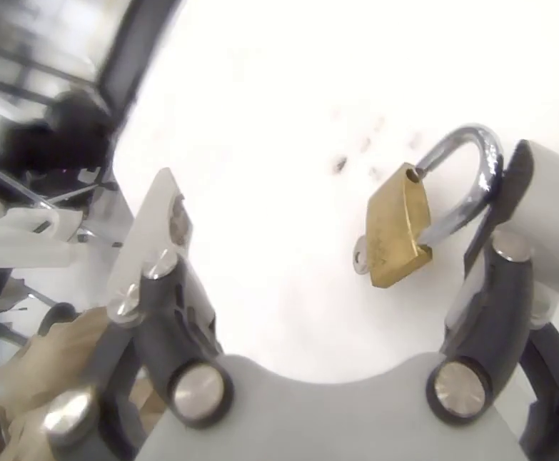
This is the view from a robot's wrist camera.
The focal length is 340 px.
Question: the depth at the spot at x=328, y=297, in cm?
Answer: Looks like 19.2 cm.

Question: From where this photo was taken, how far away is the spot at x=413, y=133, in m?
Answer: Looks like 0.159 m.

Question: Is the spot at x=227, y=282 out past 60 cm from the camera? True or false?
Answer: False

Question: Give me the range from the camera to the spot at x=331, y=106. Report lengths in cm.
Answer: I'd estimate 19.8 cm.

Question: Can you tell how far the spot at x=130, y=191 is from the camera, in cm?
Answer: Somewhere near 39.0 cm.

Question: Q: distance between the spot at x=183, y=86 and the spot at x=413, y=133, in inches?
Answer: It comes to 10.3 in.

